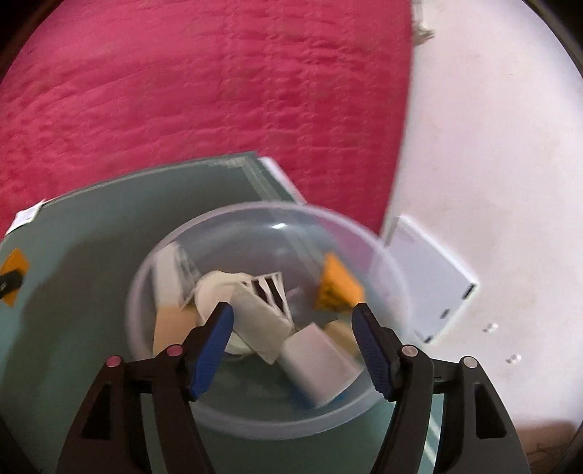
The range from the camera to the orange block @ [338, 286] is 16.8cm.
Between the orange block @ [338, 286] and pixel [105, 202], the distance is 43.2cm.
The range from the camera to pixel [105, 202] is 31.2cm.
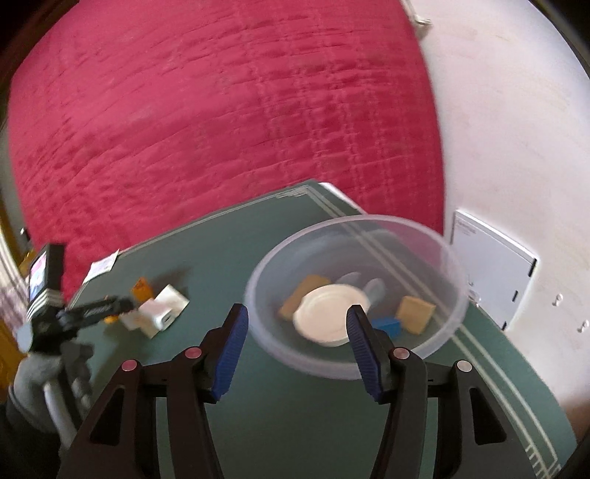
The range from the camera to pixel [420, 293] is 20.7cm.
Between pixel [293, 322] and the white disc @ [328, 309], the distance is 3.9cm.
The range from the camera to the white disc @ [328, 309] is 20.1cm.
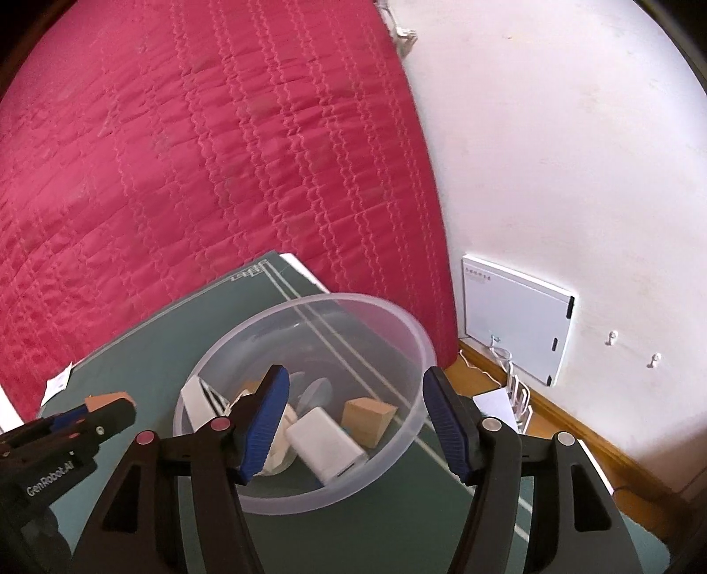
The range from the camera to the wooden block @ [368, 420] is 17.3cm.
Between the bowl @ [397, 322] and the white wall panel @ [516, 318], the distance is 65.2cm.
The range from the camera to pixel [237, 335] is 27.6cm.
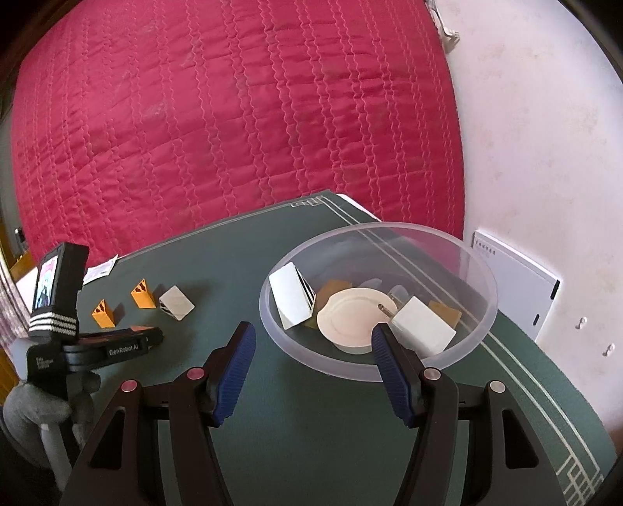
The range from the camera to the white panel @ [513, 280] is 59.3cm.
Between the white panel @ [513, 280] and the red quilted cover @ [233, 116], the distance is 97.3cm.
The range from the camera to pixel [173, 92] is 42.5cm.
